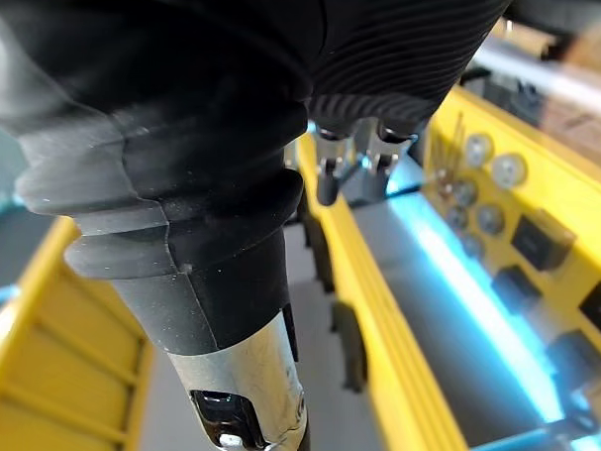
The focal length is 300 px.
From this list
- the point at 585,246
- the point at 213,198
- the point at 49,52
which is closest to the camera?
the point at 49,52

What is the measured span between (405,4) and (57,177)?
0.082 meters

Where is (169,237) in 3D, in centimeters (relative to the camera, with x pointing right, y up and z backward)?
(-2.9, -0.3, -6.6)

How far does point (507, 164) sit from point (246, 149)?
830mm

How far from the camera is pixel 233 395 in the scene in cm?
9.7

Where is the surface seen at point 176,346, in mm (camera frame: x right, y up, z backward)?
(-36, -35, -84)

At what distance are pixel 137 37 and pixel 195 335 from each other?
69mm

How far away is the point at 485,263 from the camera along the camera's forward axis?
0.885 metres

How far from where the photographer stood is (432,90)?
0.098m

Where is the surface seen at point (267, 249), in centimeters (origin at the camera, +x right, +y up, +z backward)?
(-0.9, -0.6, -7.9)

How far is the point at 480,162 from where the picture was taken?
2.641ft

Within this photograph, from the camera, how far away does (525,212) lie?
2.308 feet

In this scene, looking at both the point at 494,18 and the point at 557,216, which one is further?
the point at 557,216

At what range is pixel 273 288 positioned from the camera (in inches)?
3.43

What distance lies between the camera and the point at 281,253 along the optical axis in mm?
86

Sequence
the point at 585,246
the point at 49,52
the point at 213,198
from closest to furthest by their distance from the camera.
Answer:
the point at 49,52 < the point at 213,198 < the point at 585,246

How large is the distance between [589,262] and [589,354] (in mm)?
210

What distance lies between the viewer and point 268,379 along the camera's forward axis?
0.329 feet

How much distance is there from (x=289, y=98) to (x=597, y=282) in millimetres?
759

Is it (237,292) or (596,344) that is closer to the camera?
(237,292)

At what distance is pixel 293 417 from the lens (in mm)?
120
